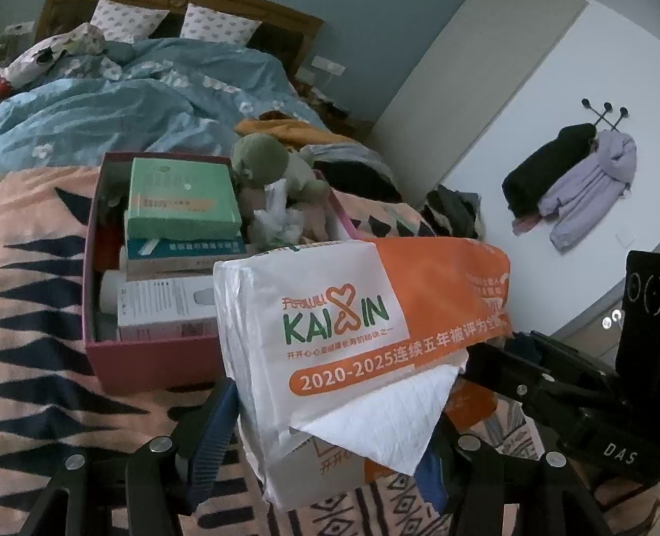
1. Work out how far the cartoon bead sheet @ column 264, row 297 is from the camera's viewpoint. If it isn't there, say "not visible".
not visible
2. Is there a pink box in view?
Yep.
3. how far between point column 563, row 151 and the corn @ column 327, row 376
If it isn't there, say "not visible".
not visible
